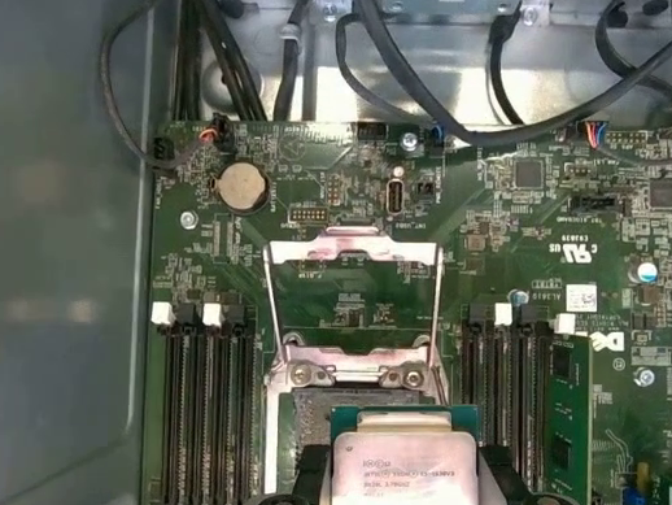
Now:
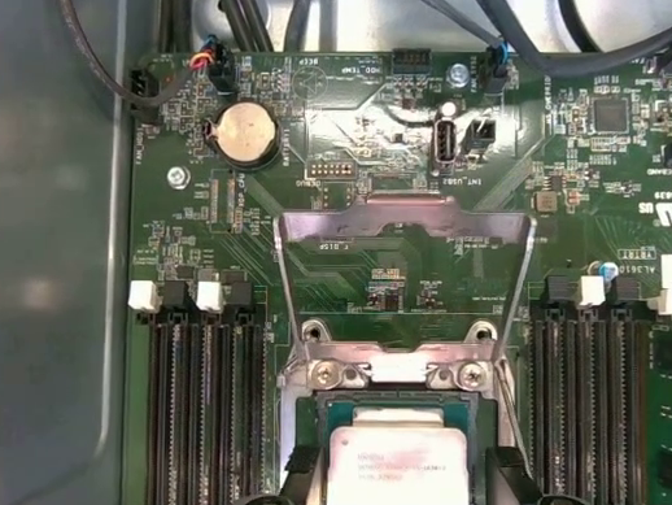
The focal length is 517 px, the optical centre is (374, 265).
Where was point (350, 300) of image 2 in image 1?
[322, 317]
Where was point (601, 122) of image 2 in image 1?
[521, 180]
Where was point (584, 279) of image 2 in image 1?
[497, 304]
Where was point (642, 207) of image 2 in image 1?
[552, 247]
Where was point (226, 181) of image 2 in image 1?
[226, 223]
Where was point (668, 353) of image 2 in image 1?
[559, 363]
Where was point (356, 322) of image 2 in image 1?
[325, 335]
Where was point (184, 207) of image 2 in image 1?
[193, 242]
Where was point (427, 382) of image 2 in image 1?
[380, 382]
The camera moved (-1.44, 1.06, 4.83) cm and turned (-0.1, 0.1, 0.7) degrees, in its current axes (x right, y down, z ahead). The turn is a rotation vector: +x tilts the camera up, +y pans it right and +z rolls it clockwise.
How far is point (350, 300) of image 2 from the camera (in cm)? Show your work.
Same point in image 1: (322, 317)
Lens distortion: small
Corrected for the turn = (322, 317) rotated by (0.1, -0.1, -0.7) degrees = (322, 317)
Parallax in x = 322 - 350 = -28 px
Pixels from centre = 322 - 374 = -52 px
Depth = (focal length * move right - pixels from centre * move ahead) / parallax = (517 * (-1.44) - (-52) * 4.83) / (-28) = (-744.48 - (-251.16)) / (-28) = -493.32 / (-28) = 17.6 cm
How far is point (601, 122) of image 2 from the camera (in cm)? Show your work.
Same point in image 1: (521, 180)
Lens distortion: small
Corrected for the turn = (521, 180) rotated by (0.1, -0.1, -0.7) degrees = (519, 177)
Parallax in x = 519 - 601 = -82 px
Pixels from centre = 519 - 374 = 145 px
Depth = (focal length * move right - pixels from centre * move ahead) / parallax = (517 * (-1.44) - 145 * 4.83) / (-82) = (-744.48 - 700.35) / (-82) = -1444.83 / (-82) = 17.6 cm
